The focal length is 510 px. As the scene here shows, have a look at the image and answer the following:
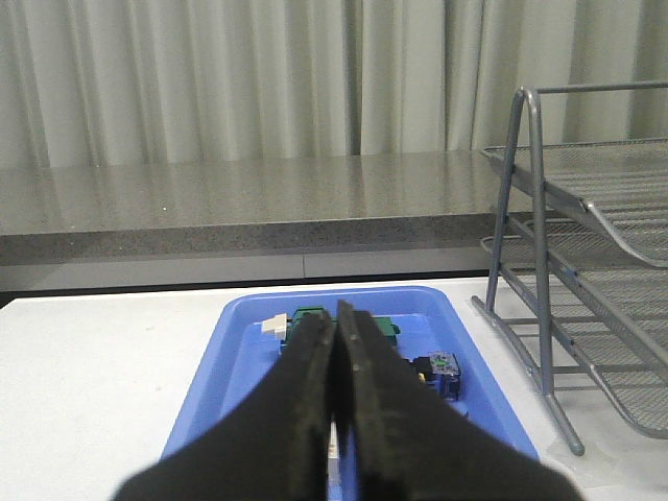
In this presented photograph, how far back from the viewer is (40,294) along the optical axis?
0.744 m

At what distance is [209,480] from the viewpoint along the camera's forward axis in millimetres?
58

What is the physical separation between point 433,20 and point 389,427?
1.222m

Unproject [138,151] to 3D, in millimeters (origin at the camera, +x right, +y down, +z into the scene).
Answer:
(-485, -186, 1271)

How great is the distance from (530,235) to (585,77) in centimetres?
96.5

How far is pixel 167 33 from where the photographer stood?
1171 mm

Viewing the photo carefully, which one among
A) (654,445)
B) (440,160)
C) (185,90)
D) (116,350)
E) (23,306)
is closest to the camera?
(654,445)

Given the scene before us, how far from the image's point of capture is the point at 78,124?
48.78 inches

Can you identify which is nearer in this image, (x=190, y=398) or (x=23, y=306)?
(x=190, y=398)

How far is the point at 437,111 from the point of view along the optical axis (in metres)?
1.233

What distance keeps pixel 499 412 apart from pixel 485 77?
965 mm

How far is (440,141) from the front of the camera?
125.8 cm

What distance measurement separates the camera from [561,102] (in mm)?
1224

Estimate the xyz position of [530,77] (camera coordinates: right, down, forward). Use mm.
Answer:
(471, -360, 1240)

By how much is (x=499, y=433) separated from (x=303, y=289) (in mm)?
372

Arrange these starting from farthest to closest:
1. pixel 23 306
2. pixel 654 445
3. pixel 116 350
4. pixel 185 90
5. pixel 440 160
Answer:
pixel 185 90, pixel 440 160, pixel 23 306, pixel 116 350, pixel 654 445

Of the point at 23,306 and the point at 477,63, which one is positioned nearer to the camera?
the point at 23,306

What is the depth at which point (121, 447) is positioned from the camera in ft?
1.401

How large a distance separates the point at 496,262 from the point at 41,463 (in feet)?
1.541

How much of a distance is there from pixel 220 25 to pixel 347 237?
0.681m

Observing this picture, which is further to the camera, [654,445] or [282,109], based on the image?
[282,109]

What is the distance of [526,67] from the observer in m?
1.238

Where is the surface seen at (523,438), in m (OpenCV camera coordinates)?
(0.136, 0.152, 0.371)
